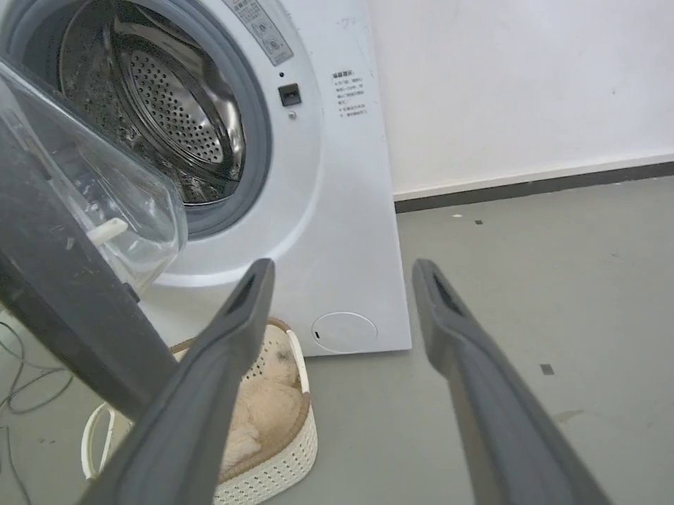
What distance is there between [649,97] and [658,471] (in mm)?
845

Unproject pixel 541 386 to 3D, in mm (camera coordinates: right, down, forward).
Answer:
(329, 216, 545)

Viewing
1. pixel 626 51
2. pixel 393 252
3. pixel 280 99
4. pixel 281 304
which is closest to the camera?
pixel 280 99

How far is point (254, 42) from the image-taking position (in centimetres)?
35.7

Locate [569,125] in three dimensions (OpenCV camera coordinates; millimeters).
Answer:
(587, -322, 850)

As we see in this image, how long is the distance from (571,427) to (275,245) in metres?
0.51

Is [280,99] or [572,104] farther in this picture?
[572,104]

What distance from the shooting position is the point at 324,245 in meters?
0.49

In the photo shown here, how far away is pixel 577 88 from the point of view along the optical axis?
80.2 cm

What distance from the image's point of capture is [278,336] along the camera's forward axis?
1.873 ft

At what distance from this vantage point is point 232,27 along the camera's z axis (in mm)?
350

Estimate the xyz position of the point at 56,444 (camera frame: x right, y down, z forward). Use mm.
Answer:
(-549, 376, 646)

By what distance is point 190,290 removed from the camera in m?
0.56

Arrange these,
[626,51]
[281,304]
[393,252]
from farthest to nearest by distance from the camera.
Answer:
[626,51], [281,304], [393,252]

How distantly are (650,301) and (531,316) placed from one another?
0.709 ft

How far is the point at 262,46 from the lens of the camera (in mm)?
358

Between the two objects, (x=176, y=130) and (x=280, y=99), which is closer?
(x=280, y=99)

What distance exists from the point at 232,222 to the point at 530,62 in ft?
2.53

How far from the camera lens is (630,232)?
77.4cm

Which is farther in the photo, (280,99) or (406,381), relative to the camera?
(406,381)

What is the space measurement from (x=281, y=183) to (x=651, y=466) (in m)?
0.61

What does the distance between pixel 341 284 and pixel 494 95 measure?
0.64 m

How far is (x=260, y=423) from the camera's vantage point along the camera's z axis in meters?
0.46
